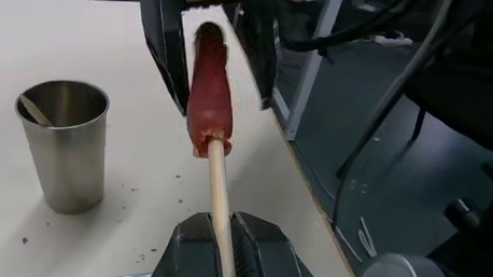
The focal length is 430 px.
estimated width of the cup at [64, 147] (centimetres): 5.2
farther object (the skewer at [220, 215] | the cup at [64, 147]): cup
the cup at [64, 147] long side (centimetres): 9.2
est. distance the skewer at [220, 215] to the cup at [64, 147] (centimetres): 19.7
